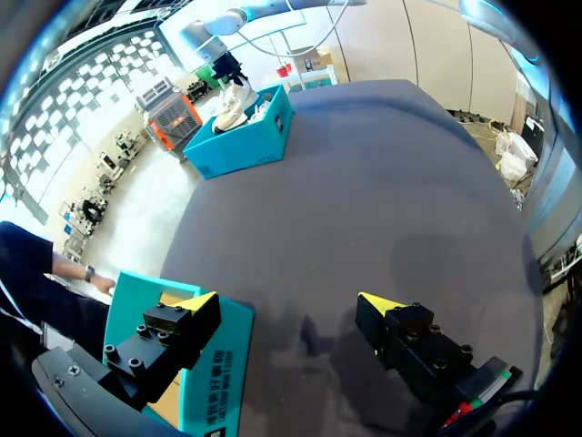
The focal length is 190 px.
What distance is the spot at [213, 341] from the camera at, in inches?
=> 8.2
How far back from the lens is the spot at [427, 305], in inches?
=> 8.8
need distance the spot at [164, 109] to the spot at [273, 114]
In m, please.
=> 2.899
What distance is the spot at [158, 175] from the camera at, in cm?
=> 321.3
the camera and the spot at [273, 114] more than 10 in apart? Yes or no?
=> Yes.
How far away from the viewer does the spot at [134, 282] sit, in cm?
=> 33.1
